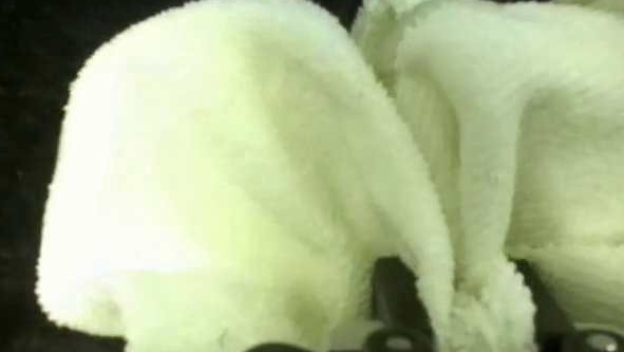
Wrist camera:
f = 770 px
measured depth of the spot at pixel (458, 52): 0.139 meters
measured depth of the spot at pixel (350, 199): 0.145 meters
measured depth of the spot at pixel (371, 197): 0.143 meters
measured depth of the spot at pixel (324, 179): 0.145 meters
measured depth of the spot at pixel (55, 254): 0.155 meters
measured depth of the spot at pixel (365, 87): 0.140 meters
